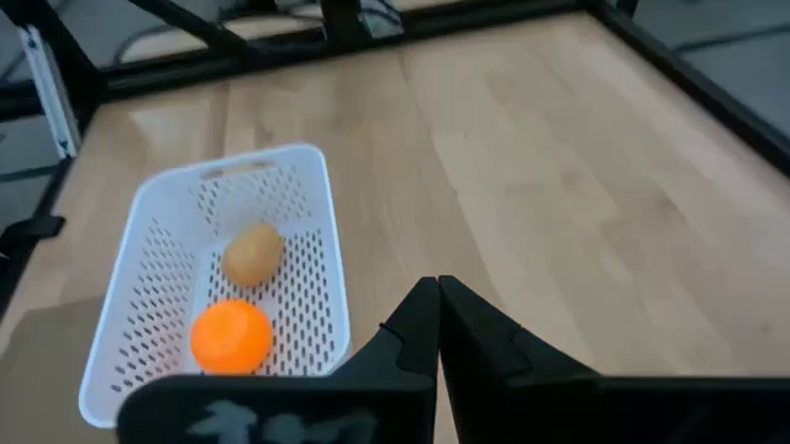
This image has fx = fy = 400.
Input: Tapping the tan potato at (253, 252) on its left edge sends it which way, away from the centre or toward the centre of the image?
Output: toward the centre
Input: If we cropped this photo down to only its right half, would the part of the basket at (204, 199) still be in it?
Output: no
Input: Is it false that the tan potato at (253, 252) sits right of the photo's centre?
Output: yes
